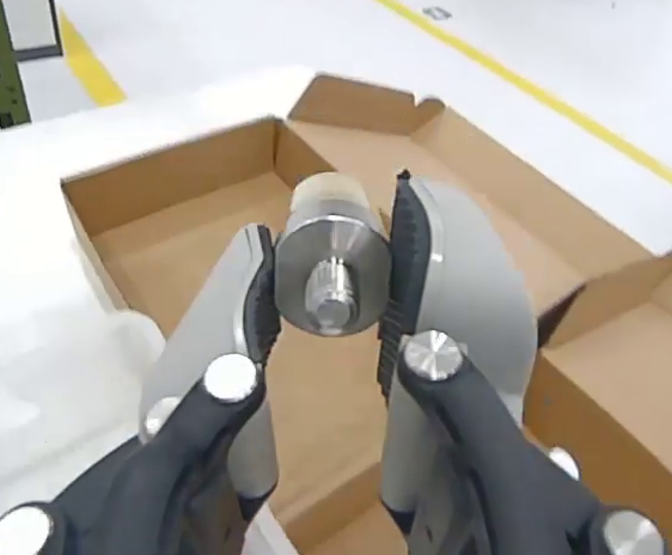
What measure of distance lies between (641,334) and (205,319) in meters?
0.443

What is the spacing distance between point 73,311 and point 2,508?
0.507ft

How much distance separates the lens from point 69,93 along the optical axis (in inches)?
67.90

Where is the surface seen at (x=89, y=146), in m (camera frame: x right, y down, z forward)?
(-0.264, -0.138, 0.601)

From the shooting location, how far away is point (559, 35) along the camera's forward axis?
2350 millimetres

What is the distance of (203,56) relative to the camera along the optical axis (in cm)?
193.6

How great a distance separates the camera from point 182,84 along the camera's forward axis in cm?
179.9

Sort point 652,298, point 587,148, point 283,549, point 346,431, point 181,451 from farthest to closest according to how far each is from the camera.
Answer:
point 587,148 → point 652,298 → point 346,431 → point 283,549 → point 181,451

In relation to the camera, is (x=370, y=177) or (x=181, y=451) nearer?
(x=181, y=451)

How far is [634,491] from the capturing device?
366mm

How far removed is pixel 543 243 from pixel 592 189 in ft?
3.879

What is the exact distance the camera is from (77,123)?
0.622 m

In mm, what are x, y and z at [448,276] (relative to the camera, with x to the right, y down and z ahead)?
(20, 0, 104)

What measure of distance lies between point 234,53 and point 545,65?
1.194 metres

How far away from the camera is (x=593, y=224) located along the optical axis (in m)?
0.570

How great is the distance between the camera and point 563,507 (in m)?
0.073

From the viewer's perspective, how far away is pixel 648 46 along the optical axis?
240.5 cm

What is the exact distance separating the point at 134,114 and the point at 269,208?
8.71 inches

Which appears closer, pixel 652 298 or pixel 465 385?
pixel 465 385

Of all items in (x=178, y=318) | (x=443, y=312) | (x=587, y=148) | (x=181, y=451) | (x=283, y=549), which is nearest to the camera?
(x=181, y=451)

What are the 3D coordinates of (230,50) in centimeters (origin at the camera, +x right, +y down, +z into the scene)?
(-38.6, -80.0, 197.3)

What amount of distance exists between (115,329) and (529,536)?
316mm

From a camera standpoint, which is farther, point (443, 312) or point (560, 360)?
point (560, 360)
